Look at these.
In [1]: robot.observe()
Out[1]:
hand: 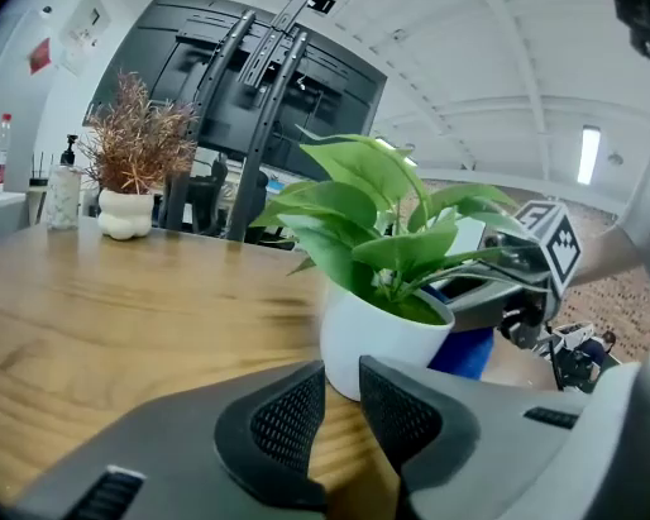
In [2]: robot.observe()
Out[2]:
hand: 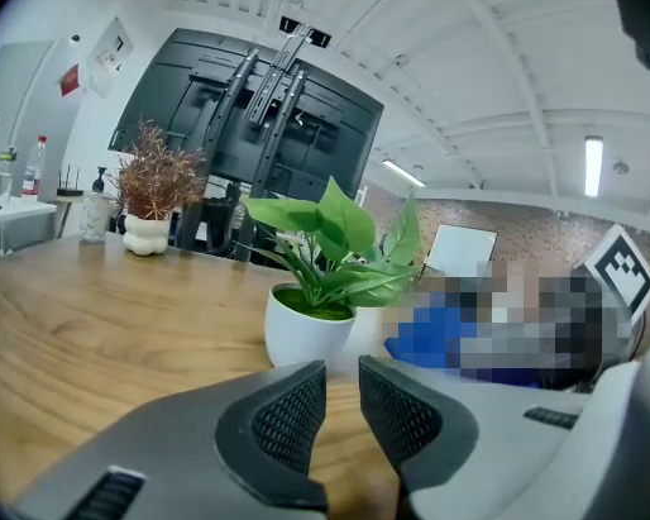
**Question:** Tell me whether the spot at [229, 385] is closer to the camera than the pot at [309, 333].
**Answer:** Yep

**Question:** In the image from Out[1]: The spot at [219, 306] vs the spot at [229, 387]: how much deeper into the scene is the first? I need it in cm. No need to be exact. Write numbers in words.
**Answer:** Twelve centimetres

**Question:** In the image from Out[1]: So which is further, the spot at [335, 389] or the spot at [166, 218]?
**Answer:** The spot at [166, 218]

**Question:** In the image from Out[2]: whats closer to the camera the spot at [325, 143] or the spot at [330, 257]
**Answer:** The spot at [330, 257]

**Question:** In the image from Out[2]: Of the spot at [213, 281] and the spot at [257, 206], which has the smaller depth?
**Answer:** The spot at [257, 206]

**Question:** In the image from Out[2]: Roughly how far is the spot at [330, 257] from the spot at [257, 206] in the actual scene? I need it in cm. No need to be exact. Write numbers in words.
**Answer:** Eight centimetres

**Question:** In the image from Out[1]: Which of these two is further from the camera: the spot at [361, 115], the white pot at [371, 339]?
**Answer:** The spot at [361, 115]

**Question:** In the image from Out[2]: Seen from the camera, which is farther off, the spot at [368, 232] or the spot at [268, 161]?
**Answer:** The spot at [268, 161]

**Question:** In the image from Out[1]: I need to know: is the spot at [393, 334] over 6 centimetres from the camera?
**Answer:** Yep

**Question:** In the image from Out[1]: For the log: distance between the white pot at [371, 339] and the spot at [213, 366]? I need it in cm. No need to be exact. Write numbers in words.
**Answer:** Eleven centimetres

